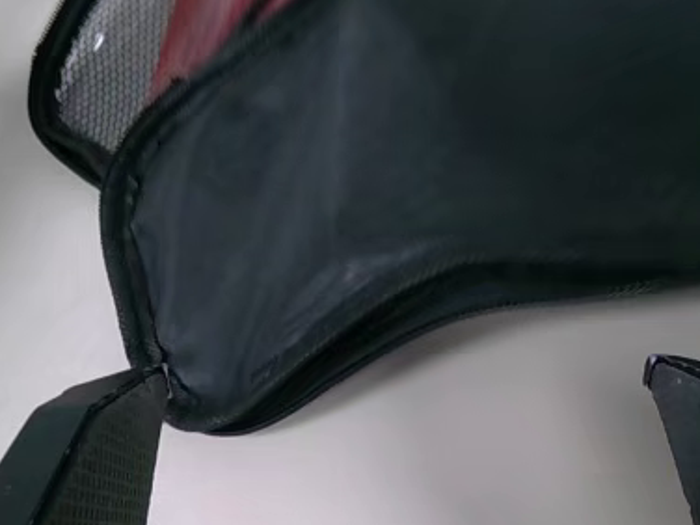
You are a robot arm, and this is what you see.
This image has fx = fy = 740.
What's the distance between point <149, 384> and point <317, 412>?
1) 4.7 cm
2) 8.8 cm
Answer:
2
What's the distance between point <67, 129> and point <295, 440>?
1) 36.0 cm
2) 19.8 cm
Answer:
2
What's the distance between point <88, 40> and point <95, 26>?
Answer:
0.7 cm
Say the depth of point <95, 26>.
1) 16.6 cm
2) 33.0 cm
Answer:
2
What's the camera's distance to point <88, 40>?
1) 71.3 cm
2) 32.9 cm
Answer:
2
